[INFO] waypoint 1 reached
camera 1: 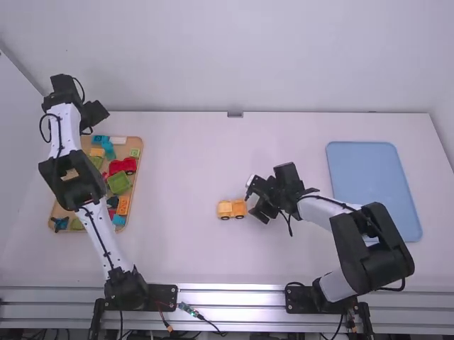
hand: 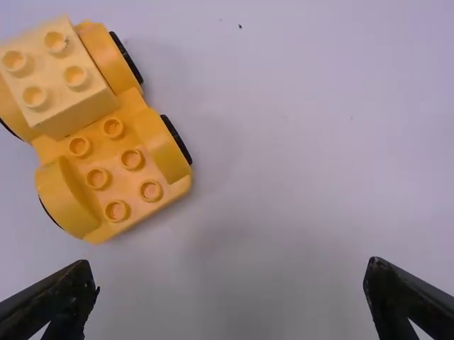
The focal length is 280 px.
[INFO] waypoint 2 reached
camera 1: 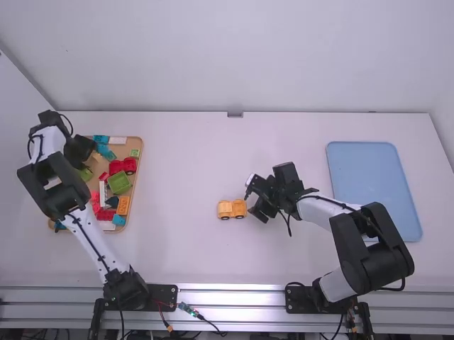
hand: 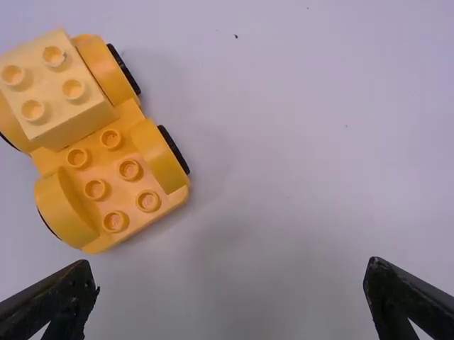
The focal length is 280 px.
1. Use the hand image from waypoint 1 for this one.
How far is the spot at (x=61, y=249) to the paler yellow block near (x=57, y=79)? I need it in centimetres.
7.7 centimetres
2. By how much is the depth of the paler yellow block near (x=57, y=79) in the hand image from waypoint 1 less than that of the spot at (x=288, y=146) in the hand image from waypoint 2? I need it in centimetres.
4.3 centimetres
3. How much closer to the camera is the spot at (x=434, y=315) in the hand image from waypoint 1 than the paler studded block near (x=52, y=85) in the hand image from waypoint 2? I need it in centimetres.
4.3 centimetres
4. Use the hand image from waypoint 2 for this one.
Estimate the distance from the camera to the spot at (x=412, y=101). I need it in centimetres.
15.9 centimetres
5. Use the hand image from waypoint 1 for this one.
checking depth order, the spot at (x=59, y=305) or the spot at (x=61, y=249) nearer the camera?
the spot at (x=59, y=305)
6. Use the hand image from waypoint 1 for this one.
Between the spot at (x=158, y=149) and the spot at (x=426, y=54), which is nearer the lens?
the spot at (x=158, y=149)
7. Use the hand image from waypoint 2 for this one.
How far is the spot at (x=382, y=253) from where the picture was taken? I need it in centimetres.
14.1 centimetres
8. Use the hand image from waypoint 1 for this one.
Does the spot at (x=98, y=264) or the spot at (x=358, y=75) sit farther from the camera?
the spot at (x=358, y=75)
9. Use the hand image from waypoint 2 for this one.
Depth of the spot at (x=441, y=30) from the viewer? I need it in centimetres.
16.9 centimetres
